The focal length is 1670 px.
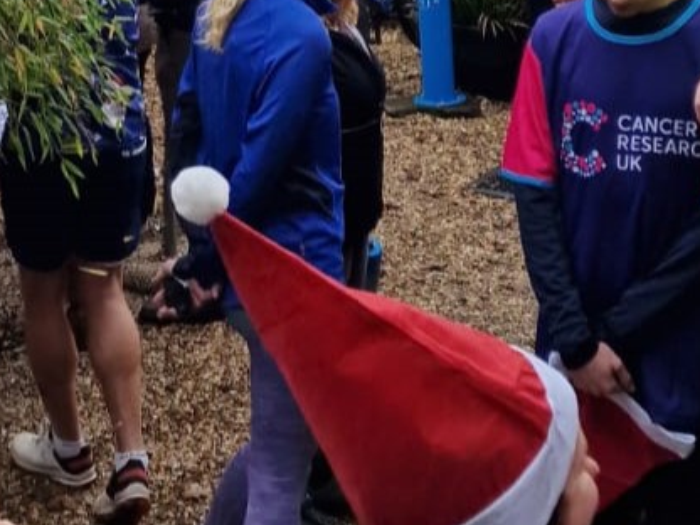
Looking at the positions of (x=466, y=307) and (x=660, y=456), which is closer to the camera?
(x=660, y=456)

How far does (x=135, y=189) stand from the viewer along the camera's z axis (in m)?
4.40

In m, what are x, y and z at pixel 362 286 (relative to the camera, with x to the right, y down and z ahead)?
(0.03, 0.07, 4.54)

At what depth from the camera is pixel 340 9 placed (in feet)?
12.6

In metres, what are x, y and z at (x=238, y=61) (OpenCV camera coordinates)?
(-0.24, -0.43, 3.54)

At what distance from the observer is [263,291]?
1.76 meters

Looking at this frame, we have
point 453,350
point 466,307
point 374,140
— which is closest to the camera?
point 453,350

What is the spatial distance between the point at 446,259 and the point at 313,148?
3.18 meters

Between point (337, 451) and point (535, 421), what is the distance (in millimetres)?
201

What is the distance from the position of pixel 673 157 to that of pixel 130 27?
194cm

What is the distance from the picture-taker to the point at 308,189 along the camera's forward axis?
3.58m

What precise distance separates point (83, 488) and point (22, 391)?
770 millimetres

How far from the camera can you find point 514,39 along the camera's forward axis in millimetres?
8943

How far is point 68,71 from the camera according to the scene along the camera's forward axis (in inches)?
150

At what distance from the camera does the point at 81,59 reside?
378cm

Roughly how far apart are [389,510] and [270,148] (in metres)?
1.90

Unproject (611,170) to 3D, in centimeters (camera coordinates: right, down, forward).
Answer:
(49, -17, 315)

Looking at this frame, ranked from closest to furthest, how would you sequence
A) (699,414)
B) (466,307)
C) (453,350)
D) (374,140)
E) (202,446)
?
1. (453,350)
2. (699,414)
3. (374,140)
4. (202,446)
5. (466,307)

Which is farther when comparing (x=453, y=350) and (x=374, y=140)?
(x=374, y=140)

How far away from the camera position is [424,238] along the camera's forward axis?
22.8ft

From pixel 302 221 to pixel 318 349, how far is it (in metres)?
1.92

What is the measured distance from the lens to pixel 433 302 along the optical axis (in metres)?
6.19

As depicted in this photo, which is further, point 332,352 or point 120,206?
point 120,206
